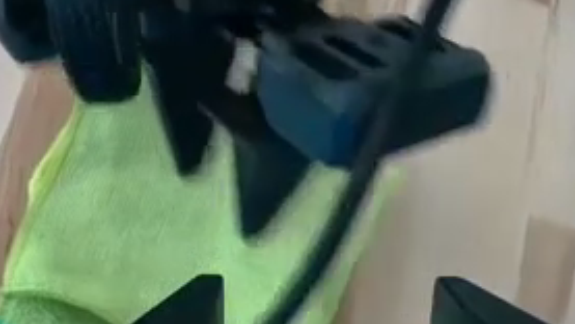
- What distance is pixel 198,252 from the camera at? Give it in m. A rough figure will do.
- approx. 0.33 metres
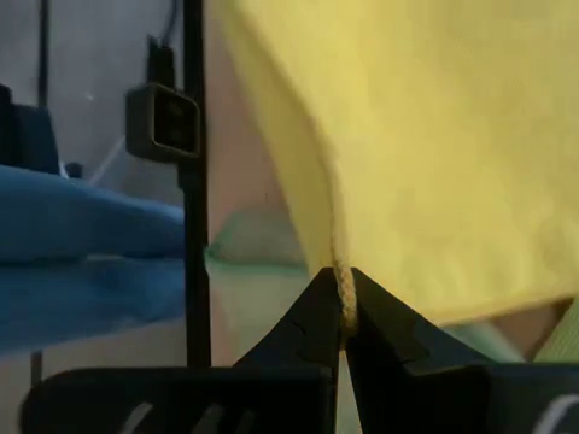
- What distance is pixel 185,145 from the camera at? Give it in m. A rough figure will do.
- approx. 0.28 metres
